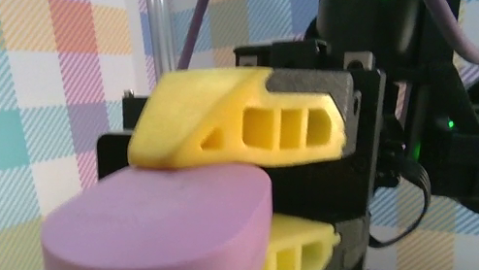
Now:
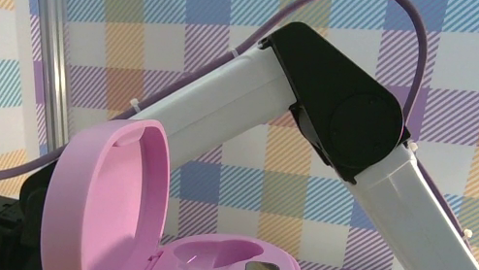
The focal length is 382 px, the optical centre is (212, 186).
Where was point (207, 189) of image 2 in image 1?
hidden
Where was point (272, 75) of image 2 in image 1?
hidden
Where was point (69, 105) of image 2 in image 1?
hidden
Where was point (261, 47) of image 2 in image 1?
hidden
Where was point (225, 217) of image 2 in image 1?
hidden
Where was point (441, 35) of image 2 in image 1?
out of view
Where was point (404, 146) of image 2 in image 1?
out of view
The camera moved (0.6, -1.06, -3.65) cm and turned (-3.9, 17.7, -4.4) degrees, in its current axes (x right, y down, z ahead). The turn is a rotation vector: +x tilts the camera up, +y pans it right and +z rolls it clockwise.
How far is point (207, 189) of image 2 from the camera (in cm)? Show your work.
Match in image 1: hidden, so can't triangulate
Depth ≈ 80.1 cm
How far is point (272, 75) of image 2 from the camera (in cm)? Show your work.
Match in image 1: hidden, so can't triangulate
Depth ≈ 28.4 cm
